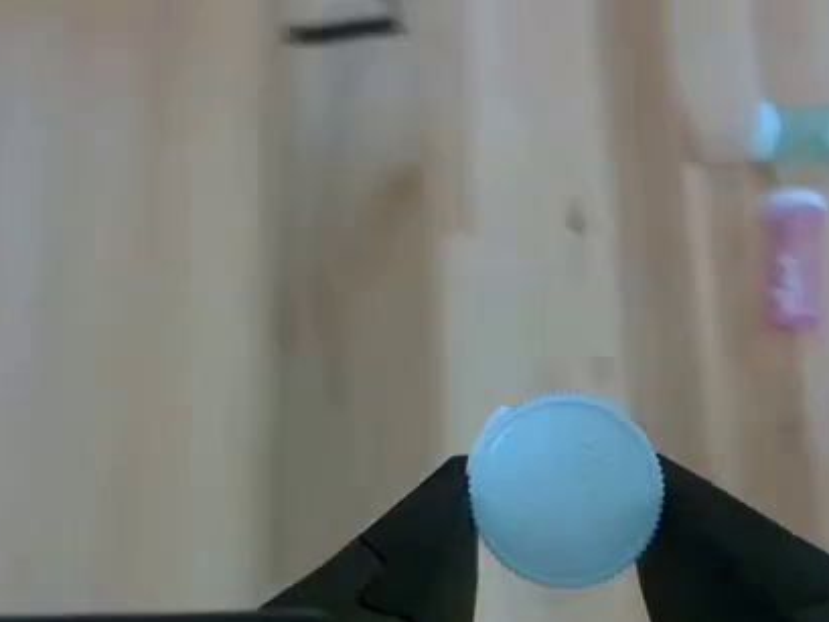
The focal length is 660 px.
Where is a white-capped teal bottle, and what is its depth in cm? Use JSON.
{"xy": [805, 132], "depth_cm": 31.8}
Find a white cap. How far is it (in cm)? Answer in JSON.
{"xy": [562, 464], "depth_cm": 8.7}
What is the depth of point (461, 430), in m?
0.321
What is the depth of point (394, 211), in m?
0.349
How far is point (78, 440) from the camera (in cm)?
34.0
